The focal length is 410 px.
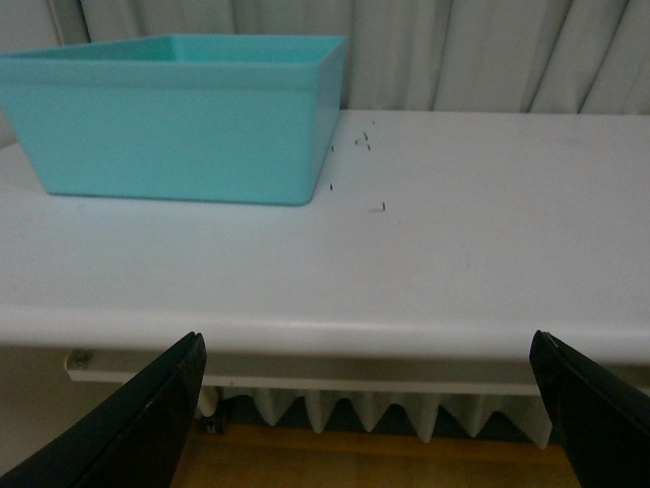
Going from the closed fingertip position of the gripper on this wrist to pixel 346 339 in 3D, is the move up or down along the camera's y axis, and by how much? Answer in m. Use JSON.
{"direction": "down", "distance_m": 0.030}

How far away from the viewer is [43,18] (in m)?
0.499

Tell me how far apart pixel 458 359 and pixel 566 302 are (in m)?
0.083

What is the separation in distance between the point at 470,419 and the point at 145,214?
2.556ft

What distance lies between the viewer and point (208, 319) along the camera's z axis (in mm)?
236

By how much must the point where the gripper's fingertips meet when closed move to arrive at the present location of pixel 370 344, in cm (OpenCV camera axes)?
(1.7, 3.3, 13.1)

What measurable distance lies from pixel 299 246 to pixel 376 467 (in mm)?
743

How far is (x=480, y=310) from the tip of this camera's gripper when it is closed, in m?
0.168

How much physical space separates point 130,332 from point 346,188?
23.2 cm

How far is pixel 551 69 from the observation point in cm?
54.6

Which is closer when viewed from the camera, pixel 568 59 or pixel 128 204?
pixel 128 204

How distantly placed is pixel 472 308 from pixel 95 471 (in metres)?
0.223

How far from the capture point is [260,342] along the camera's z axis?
0.764 ft

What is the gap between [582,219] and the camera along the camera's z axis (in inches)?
13.74

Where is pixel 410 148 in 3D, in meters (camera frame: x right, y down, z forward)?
(0.102, -0.119, 0.478)

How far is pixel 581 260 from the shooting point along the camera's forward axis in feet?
0.957

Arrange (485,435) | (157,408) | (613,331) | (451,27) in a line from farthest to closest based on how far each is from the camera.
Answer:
(485,435)
(451,27)
(613,331)
(157,408)

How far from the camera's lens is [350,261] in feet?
0.938

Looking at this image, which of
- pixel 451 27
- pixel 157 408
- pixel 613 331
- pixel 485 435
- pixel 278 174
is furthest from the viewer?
pixel 485 435

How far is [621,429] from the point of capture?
2.87 inches

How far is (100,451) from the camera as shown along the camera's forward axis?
0.063 m

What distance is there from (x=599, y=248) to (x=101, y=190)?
41.7 centimetres

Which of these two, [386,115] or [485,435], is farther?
[485,435]

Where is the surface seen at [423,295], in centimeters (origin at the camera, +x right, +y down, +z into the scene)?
(6.2, 2.9, 25.6)

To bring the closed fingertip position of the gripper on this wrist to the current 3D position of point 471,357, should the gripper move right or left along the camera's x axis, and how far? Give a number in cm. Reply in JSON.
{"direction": "right", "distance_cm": 7.6}

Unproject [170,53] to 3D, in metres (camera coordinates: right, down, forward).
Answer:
(-0.207, -0.263, 0.539)
